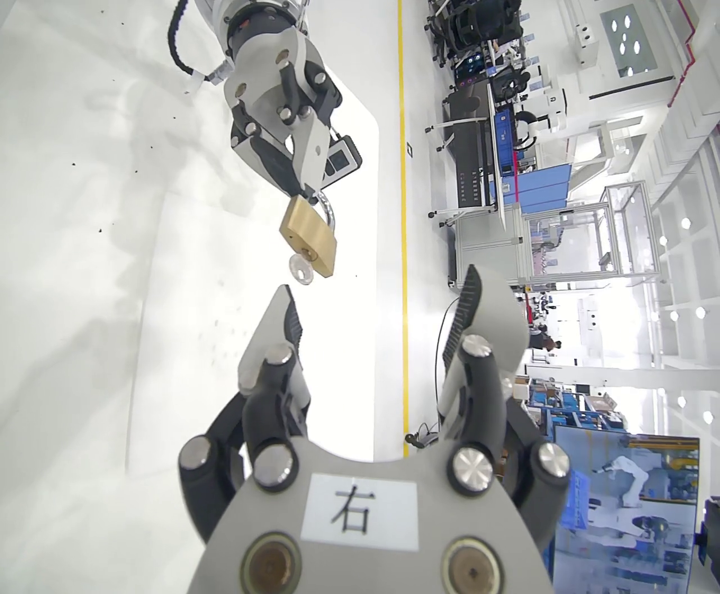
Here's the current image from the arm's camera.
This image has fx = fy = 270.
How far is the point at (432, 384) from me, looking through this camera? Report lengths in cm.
238.7

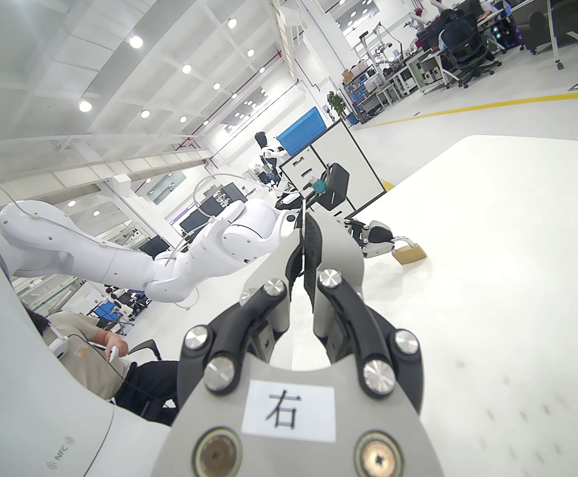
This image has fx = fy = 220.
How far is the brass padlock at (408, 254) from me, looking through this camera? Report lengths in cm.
35.0

